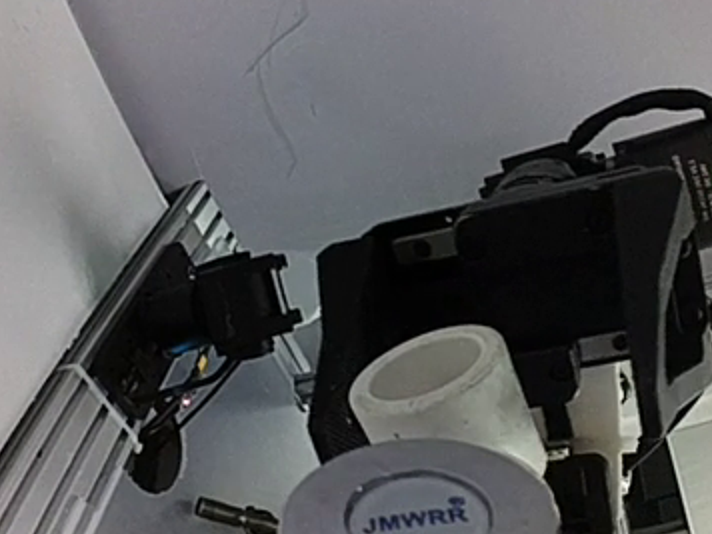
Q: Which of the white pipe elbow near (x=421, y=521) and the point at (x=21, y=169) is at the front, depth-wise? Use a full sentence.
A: Between the white pipe elbow near (x=421, y=521) and the point at (x=21, y=169), the one more in the foreground is the white pipe elbow near (x=421, y=521).
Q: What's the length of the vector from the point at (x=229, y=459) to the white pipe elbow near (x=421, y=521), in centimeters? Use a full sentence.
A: From the point at (x=229, y=459) to the white pipe elbow near (x=421, y=521) it is 65.7 cm.
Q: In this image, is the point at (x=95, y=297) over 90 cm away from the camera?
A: nope
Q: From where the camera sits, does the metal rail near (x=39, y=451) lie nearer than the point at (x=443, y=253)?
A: nope
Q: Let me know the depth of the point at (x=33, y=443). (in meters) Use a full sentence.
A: The estimated depth of the point at (x=33, y=443) from the camera is 0.459 m.
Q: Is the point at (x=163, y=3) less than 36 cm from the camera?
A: nope
